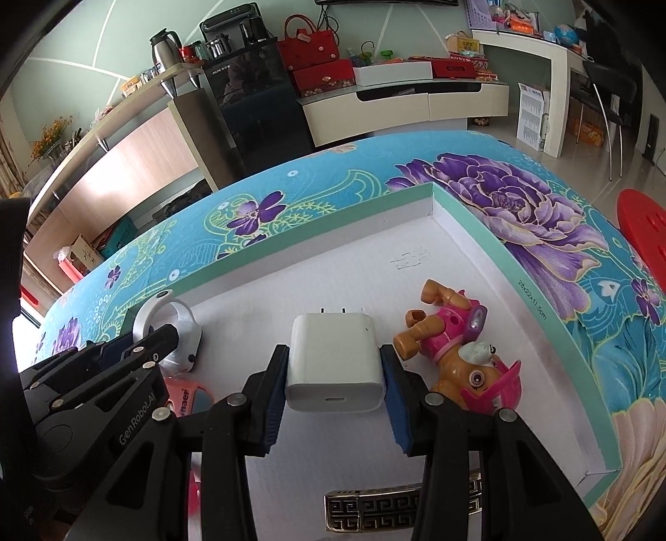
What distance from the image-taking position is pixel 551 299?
0.396 ft

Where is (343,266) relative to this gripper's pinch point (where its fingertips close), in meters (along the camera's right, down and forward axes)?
(0.007, -0.050, 0.051)

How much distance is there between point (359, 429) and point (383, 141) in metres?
0.310

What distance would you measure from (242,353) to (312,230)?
0.099m

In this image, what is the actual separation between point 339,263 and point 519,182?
0.669 ft

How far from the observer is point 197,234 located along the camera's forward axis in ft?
0.845

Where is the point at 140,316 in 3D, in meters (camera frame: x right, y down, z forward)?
(-0.128, 0.021, 0.135)

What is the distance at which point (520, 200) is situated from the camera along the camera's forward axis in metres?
0.177

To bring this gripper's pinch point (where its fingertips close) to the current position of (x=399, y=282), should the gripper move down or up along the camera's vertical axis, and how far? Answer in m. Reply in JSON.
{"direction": "up", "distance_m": 0.039}

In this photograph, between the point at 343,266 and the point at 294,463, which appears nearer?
the point at 294,463

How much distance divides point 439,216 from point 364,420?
15.5 cm

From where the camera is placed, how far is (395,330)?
14.2cm

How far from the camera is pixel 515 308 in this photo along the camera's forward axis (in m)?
0.122

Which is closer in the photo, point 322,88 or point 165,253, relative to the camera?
point 165,253

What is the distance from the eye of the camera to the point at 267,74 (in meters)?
0.743

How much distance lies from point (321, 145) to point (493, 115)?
111.8cm

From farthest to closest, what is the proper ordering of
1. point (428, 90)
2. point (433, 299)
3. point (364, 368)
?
1. point (428, 90)
2. point (433, 299)
3. point (364, 368)

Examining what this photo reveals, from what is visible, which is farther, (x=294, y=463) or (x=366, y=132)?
(x=366, y=132)

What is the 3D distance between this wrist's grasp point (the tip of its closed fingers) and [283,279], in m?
0.080

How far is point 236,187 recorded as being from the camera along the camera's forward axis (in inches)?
11.76

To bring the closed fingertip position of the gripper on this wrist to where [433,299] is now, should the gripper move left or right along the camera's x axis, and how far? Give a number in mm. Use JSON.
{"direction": "right", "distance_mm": 52}

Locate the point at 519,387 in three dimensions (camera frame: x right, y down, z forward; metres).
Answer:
(0.077, 0.042, 0.078)

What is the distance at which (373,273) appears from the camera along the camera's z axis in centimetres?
17.0

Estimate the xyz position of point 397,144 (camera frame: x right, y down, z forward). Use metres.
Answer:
(0.081, -0.174, 0.271)

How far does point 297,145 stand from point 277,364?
116.7cm

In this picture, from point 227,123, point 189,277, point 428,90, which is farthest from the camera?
point 428,90

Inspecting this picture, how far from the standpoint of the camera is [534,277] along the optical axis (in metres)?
0.133
